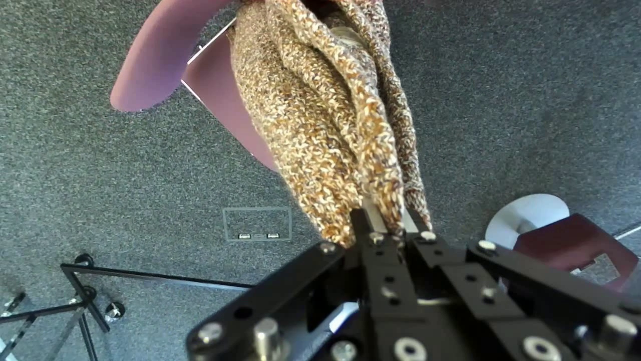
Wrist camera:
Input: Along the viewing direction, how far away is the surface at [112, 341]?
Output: 213 cm
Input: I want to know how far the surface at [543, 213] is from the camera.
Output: 181 cm
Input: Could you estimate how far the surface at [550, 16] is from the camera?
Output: 133 cm
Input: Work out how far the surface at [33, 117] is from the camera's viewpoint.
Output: 140 cm
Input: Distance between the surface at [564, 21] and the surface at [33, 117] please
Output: 215 cm
